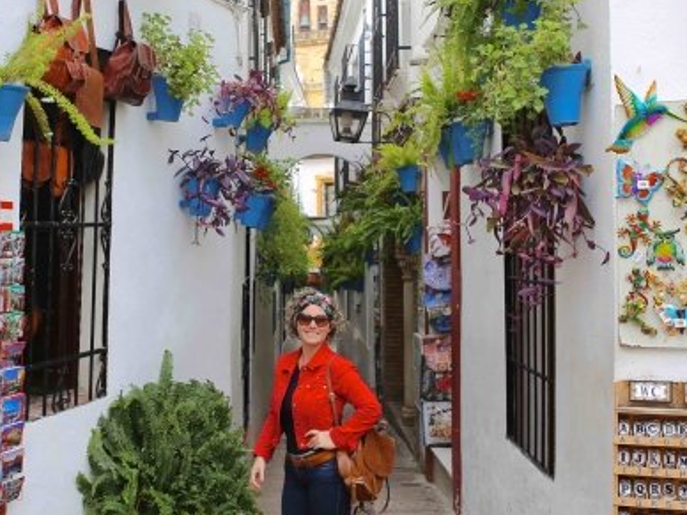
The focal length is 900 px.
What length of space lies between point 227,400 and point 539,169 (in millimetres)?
2732

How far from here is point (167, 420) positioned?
5343 millimetres

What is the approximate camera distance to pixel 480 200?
4.66 meters

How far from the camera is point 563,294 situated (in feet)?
16.4

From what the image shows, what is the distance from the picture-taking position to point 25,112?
4.77 metres

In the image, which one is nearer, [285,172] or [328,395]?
[328,395]

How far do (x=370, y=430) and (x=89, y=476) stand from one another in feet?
5.73

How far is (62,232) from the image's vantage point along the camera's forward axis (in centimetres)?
516

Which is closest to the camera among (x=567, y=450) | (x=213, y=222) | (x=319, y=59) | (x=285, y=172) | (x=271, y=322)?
(x=567, y=450)

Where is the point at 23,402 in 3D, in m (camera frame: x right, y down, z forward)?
(-1.64, 0.75, 4.50)

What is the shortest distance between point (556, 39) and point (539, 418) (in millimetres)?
2429

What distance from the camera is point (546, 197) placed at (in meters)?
4.41

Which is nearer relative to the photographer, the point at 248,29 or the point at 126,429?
the point at 126,429

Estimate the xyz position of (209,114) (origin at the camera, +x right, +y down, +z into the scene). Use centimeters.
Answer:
(-104, -111, 686)

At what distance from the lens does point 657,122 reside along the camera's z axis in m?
4.20

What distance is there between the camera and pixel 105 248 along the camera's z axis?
551 centimetres

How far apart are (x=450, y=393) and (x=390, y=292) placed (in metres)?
5.27

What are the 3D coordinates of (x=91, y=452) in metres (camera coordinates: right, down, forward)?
(-1.47, 1.13, 5.14)

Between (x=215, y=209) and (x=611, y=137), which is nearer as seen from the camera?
(x=611, y=137)

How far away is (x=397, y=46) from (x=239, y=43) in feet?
13.4

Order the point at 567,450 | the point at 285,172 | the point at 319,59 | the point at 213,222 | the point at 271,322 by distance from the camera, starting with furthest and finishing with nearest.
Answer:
the point at 319,59 > the point at 271,322 > the point at 285,172 > the point at 213,222 > the point at 567,450

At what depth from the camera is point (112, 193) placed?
555 cm

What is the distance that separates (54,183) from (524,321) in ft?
10.1
